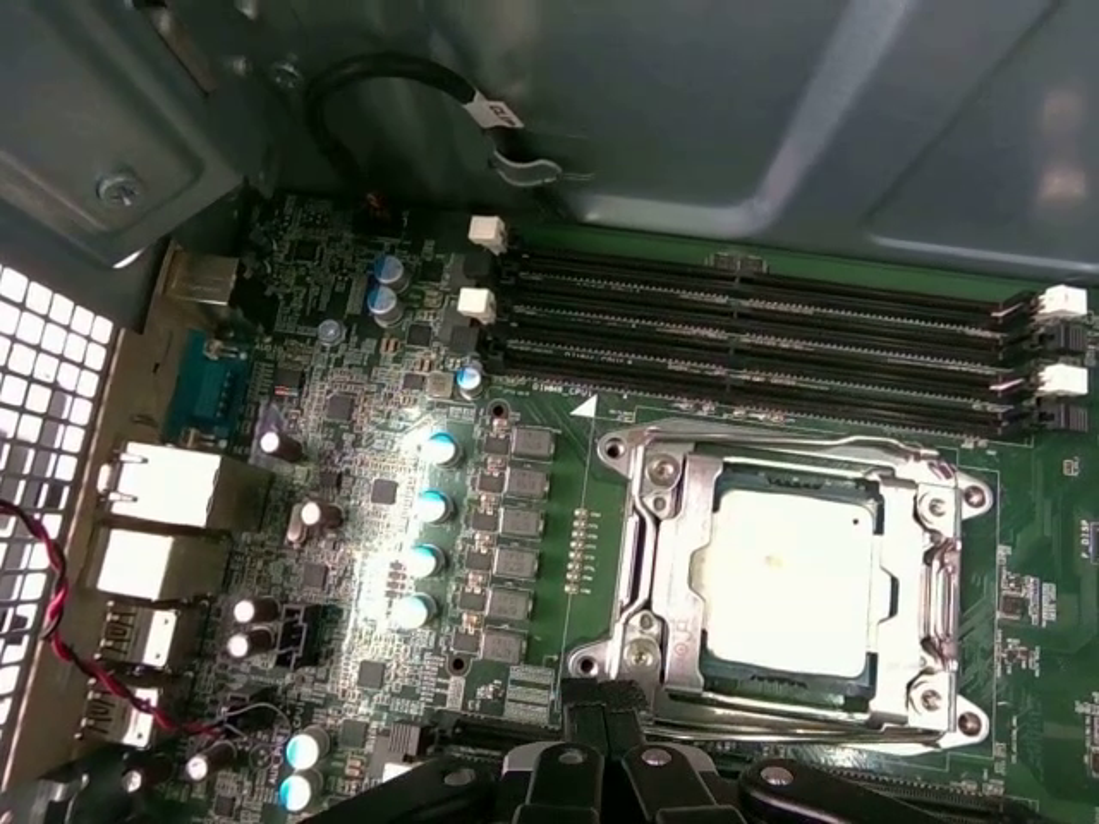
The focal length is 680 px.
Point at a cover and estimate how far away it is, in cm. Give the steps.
Pixel: (910, 472)
Opposite edges: (774, 741), (789, 433)
Size in the image = sqrt((789 - 774)**2 + (741 - 433)**2) = 308 px
Real size ~ 7.7 cm
Distance from the camera = focal length * real size / size in the image = 680 * 7.7 / 308 = 17.0 cm
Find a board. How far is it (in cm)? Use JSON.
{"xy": [363, 517], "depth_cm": 17.9}
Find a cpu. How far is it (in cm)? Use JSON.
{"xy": [790, 575], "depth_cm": 16.6}
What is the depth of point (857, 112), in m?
0.14
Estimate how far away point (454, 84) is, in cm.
14.5
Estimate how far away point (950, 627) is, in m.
0.16
